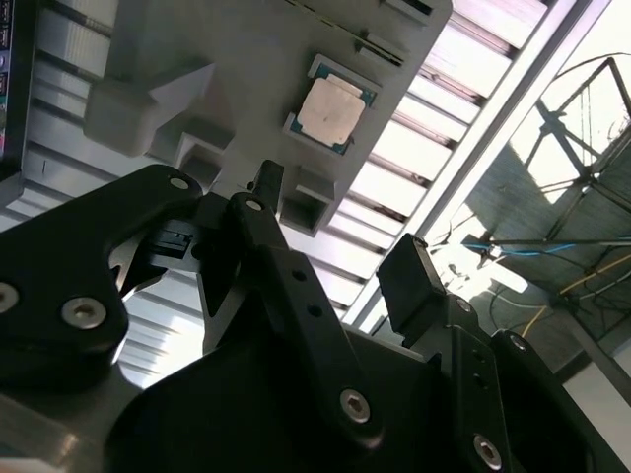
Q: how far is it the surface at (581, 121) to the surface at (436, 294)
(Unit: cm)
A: approx. 129.4 centimetres
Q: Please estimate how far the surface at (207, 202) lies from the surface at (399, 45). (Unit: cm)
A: approx. 23.7 centimetres
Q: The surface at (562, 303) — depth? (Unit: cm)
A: approx. 137.8 centimetres
